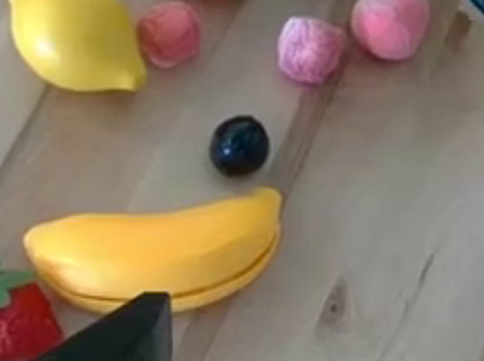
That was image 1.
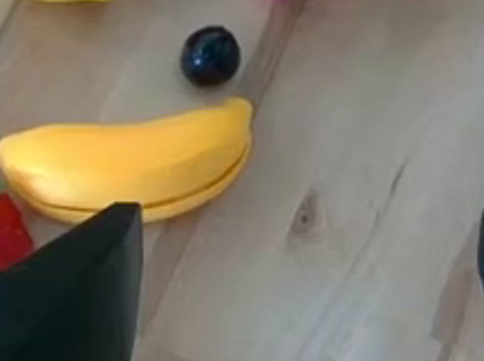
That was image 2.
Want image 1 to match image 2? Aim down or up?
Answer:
Down
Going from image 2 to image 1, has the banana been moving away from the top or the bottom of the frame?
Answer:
The top
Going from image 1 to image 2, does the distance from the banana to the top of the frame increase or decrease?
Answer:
Decrease
